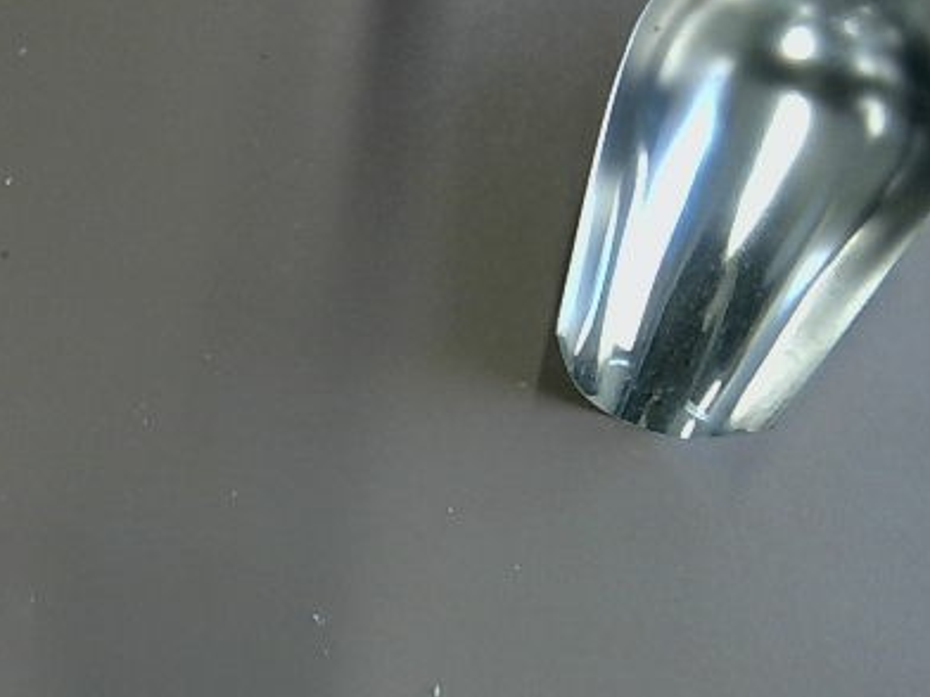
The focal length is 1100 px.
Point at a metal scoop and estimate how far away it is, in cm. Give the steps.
Position in the image: (774, 186)
Endpoints: (627, 45), (914, 236)
Size in pixels = sqrt((914 - 627)**2 + (236 - 45)**2) = 345 px
Real size ~ 9.6 cm
Depth = focal length * real size / size in pixels = 1100 * 9.6 / 345 = 30.6 cm
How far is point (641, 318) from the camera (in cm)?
31.8
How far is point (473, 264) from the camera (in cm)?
33.9
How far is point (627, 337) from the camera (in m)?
0.319
